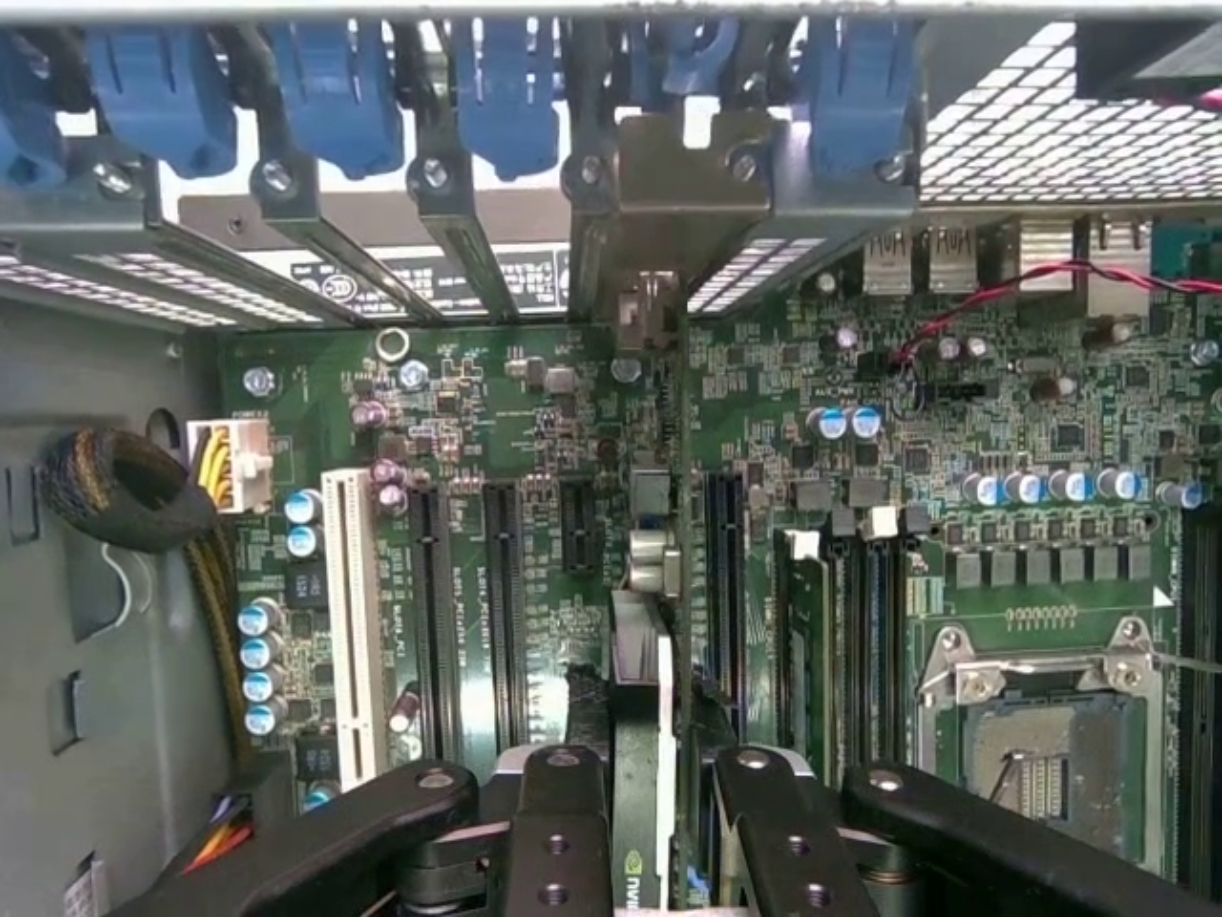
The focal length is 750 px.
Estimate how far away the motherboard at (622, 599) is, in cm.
21.8
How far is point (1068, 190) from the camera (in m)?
0.164
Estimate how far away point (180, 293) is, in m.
0.143
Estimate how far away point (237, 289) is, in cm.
14.5
